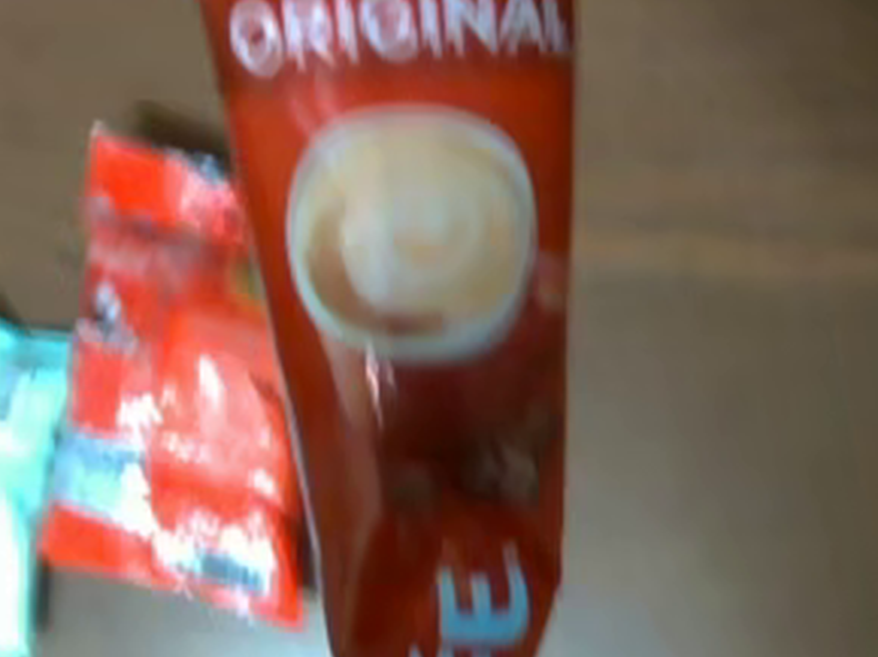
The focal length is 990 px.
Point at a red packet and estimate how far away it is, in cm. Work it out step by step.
Pixel: (177, 507)
Endpoints: (168, 588), (221, 176)
Apparent size = sqrt((221 - 168)^2 + (588 - 176)^2) = 415 px
Actual size: about 15.4 cm
Depth = focal length * actual size / apparent size = 990 * 15.4 / 415 = 36.7 cm
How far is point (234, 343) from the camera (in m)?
0.344
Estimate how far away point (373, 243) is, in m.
0.067
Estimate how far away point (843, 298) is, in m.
0.358
